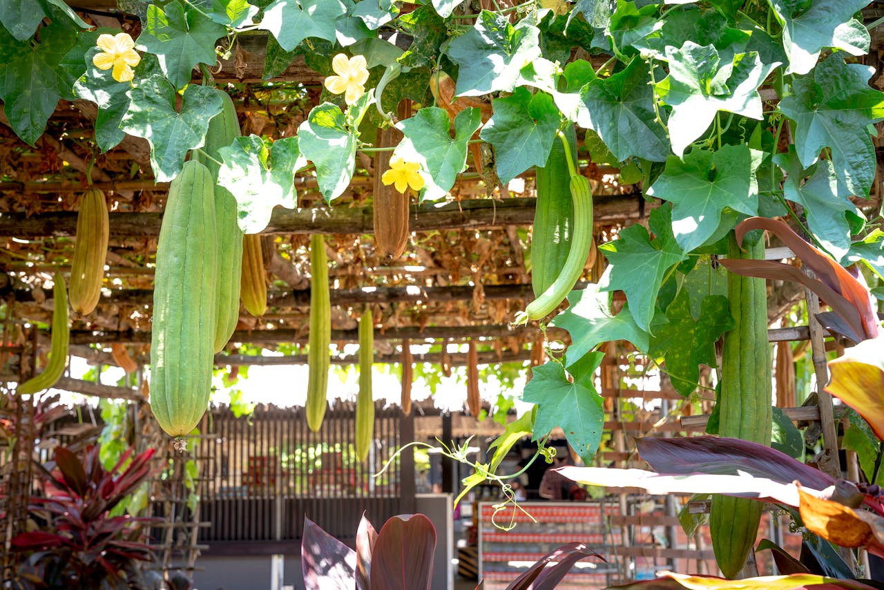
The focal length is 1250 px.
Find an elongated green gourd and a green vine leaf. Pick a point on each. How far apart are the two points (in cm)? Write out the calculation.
Elongated green gourd: at (744, 406), depth ≈ 198.3 cm
Green vine leaf: at (641, 264), depth ≈ 189.9 cm
Difference in the image plane ≈ 28.4 cm
Depth difference = 198.3 - 189.9 = 8.4 cm
Total distance = √(difference in the image plane² + depth difference²) = √(28.4² + 8.4²) = 29.6 cm
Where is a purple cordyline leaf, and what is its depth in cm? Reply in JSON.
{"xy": [687, 482], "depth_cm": 167.3}
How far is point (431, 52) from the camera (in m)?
2.056
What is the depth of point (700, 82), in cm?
181.9
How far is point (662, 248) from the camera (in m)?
1.911
